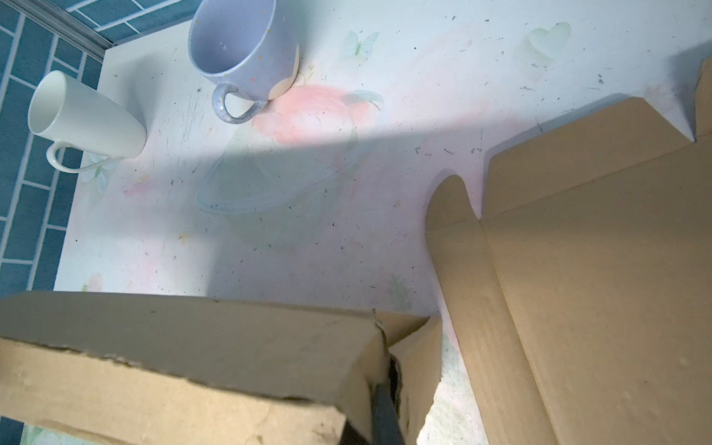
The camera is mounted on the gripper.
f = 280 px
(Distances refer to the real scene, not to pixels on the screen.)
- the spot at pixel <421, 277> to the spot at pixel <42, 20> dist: 76.6 cm
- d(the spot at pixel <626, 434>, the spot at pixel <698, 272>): 12.0 cm
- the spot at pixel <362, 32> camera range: 34.7 cm
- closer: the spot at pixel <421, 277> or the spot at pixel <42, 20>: the spot at pixel <421, 277>
